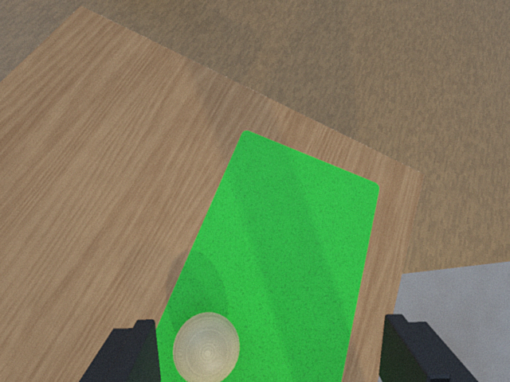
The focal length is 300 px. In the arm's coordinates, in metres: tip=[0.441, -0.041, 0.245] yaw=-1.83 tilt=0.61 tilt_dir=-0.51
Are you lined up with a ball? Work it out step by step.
Ball: pixel (205, 348)
Spot straight below the gripper: (216, 309)
Error right in the picture ≈ -0.013 m
Error up in the picture ≈ -0.030 m
Picture right, in the arm's axes = (cos(yaw), sin(yaw)) = (cos(-1.83), sin(-1.83)) = (-0.256, -0.967)
Picture up, in the arm's axes = (-sin(yaw), cos(yaw)) = (0.967, -0.256)
Move = error right × picture right + error up × picture up = -0.013 × (-0.256, -0.967) + (-0.030) × (0.967, -0.256) = (-0.026, 0.020) m
New position = tip + move = (0.441, -0.041) + (-0.026, 0.020) = (0.415, -0.021) m
Distance to move = √((-0.026)² + 0.020²) = 0.033 m
Lined up (within 0.02 m)? 0.033 ≥ 0.02, so no
